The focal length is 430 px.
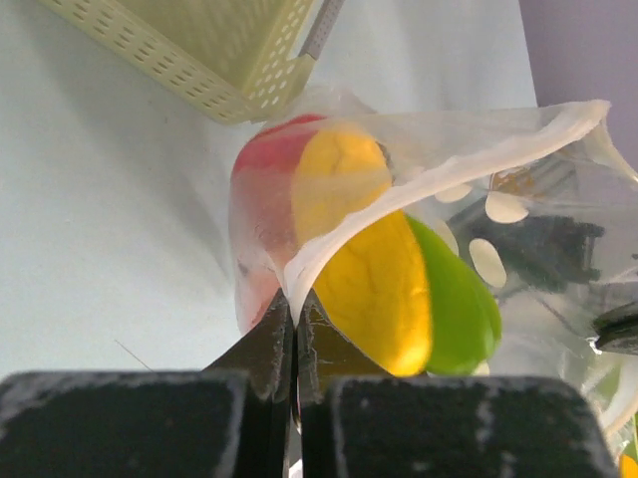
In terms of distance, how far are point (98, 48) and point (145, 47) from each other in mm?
63

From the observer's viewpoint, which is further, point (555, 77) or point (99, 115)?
point (555, 77)

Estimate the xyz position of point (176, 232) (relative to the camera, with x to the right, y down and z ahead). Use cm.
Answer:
(-12.1, -0.5, 35.9)

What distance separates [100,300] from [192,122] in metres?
0.164

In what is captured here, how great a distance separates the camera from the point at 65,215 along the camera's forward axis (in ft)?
1.010

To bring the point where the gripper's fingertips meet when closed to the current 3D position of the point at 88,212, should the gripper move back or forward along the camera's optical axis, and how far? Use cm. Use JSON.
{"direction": "forward", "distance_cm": 16.8}

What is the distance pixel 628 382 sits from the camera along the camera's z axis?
19.3cm

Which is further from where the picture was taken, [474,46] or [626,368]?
[474,46]

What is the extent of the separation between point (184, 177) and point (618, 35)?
662 millimetres

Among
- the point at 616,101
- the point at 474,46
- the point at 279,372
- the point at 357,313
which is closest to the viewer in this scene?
the point at 279,372

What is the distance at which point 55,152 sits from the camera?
11.90 inches

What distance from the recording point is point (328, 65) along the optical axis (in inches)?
17.60

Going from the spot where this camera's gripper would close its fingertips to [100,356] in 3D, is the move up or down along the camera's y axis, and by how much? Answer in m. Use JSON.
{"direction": "down", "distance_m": 0.072}

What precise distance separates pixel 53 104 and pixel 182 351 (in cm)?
21.9

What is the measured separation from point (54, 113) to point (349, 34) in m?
0.304

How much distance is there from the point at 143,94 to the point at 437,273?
28.0cm

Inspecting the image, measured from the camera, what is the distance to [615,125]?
0.690m

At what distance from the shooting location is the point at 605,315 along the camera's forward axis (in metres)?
0.189

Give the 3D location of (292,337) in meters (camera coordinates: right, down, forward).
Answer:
(-0.006, 0.023, 0.099)

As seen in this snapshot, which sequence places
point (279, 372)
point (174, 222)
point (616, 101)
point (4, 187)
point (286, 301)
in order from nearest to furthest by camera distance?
point (279, 372)
point (286, 301)
point (4, 187)
point (174, 222)
point (616, 101)

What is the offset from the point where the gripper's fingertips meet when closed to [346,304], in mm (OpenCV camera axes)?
(18, 5, 10)

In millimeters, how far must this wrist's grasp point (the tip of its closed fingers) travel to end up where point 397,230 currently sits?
48

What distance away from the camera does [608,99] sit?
0.680 metres

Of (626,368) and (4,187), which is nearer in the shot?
(626,368)

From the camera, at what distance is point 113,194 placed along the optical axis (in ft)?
1.074

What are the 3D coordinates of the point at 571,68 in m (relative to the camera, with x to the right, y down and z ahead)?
(0.405, -0.274, 0.699)

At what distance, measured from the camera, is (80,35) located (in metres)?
0.309
